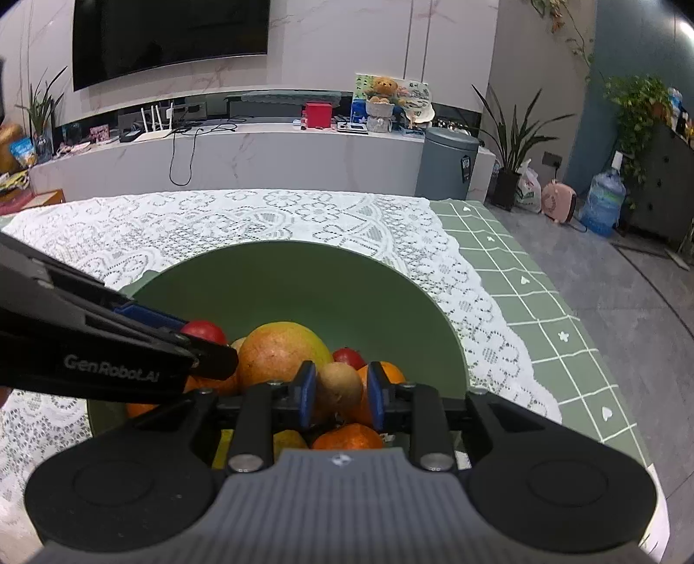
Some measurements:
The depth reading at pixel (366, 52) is one hundred thirty-three centimetres.
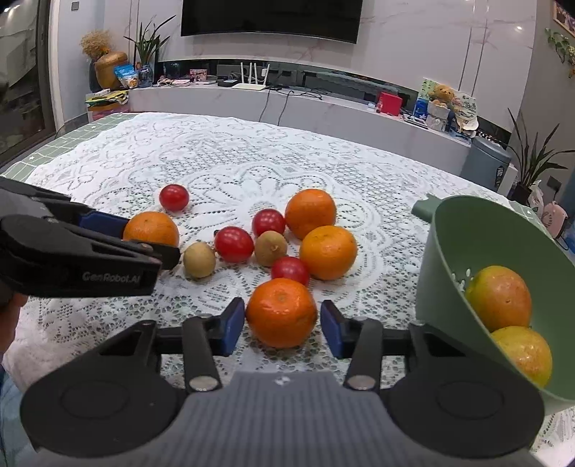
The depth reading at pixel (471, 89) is one hundred nineteen centimetres.
